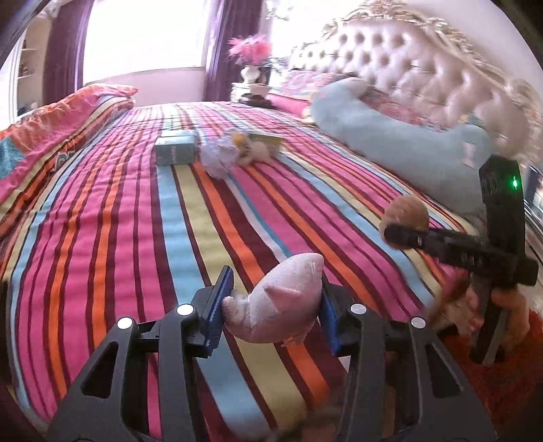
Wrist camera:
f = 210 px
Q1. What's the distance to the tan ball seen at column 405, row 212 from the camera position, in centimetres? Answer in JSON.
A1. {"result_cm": 16.8}

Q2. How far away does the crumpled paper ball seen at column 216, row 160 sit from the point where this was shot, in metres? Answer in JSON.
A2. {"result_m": 0.324}

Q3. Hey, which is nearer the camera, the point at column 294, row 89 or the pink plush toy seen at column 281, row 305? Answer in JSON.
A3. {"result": "pink plush toy seen at column 281, row 305"}

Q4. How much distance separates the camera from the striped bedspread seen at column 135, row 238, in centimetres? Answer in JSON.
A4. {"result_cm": 21.7}

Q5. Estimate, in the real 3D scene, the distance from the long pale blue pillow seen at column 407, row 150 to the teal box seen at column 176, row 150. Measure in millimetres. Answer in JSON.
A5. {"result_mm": 637}

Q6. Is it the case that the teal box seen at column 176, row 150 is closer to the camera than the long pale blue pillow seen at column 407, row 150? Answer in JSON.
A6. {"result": true}

